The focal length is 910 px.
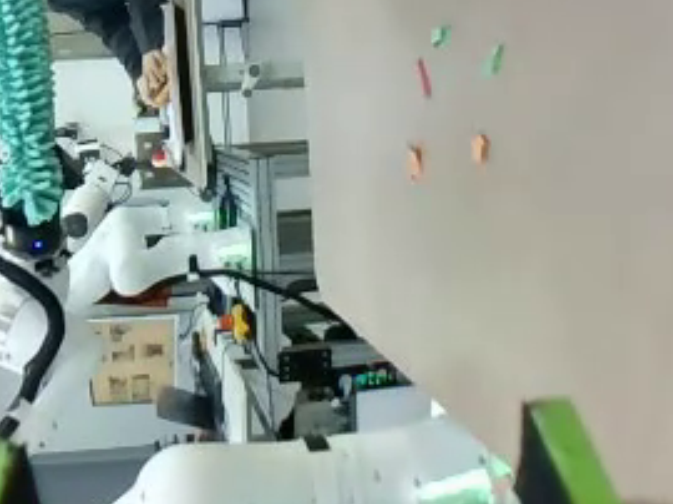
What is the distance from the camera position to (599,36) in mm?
458

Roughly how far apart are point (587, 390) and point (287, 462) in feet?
1.57

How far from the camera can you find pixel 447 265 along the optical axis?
2.307 ft

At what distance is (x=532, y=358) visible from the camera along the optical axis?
1.901 feet

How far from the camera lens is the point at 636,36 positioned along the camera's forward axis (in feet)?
1.39

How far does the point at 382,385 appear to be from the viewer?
249.7 centimetres

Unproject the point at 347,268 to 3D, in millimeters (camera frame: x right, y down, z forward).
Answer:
(13, 18, 983)

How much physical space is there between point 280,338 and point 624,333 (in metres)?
1.93

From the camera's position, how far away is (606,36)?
0.45 metres

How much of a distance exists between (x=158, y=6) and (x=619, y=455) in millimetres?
2111

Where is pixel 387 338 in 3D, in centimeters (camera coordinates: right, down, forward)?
(5.1, 8.3, 87.5)

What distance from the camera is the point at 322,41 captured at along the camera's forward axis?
0.98m

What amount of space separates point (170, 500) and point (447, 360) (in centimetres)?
32.6

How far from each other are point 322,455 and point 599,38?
606 mm

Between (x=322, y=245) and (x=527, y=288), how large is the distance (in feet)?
1.73

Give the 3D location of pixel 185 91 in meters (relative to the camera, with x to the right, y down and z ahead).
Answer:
(-0.369, -0.398, 2.198)

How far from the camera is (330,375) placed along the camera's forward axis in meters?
2.51

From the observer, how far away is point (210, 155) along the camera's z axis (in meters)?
2.26
